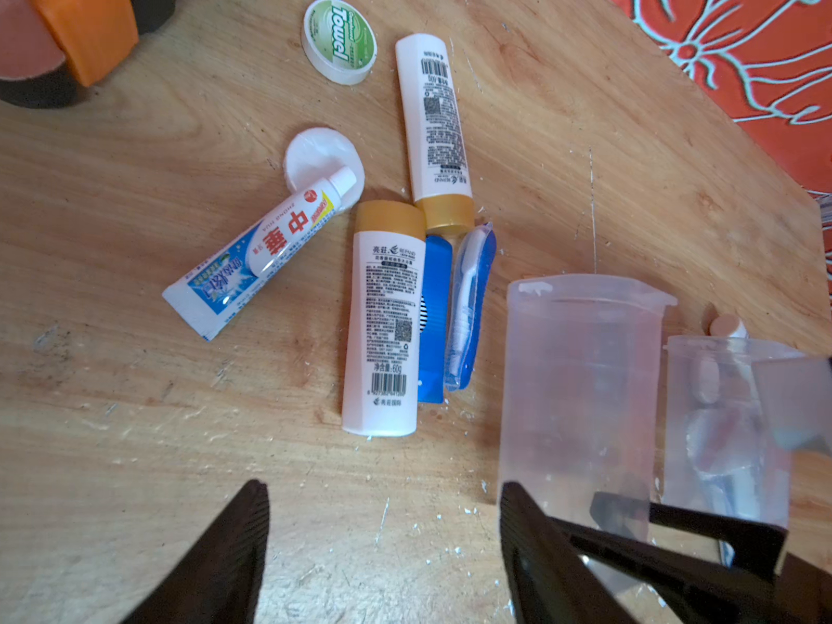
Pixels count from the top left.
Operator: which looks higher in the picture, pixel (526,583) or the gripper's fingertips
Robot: the gripper's fingertips
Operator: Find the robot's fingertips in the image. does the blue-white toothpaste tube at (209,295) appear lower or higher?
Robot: higher
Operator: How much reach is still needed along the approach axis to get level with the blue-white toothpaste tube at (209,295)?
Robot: 0.084 m
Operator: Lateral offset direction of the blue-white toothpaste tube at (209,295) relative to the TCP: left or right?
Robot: left
